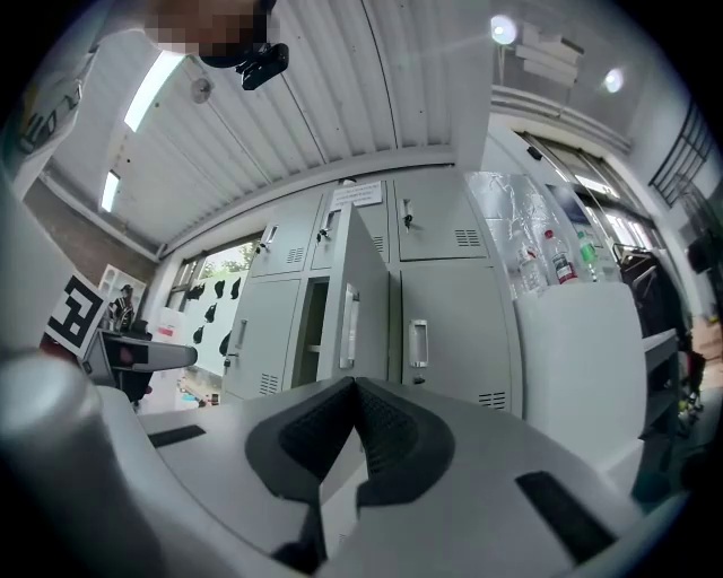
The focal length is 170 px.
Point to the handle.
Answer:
(350, 324)

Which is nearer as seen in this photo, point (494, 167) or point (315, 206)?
point (315, 206)

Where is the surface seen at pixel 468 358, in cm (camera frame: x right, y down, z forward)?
(24.3, 14.6, 33.0)

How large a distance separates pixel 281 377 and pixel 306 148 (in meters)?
1.92

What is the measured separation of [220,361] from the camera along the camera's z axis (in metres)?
1.37

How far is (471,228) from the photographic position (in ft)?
1.48

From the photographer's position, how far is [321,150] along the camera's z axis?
137.0cm

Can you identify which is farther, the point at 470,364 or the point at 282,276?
the point at 282,276

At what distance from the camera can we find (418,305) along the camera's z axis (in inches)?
16.14

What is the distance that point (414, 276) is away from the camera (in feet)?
1.45

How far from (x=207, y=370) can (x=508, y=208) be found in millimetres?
2681

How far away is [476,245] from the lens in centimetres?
42.6

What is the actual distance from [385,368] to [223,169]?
248.6cm

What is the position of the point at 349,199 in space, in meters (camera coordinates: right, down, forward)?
(-0.040, -0.385, 0.644)

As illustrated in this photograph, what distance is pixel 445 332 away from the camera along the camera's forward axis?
36.7 centimetres

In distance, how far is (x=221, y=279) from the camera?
1.88m

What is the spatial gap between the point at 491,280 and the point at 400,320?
0.27 metres

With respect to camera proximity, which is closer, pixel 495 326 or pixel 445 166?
pixel 495 326
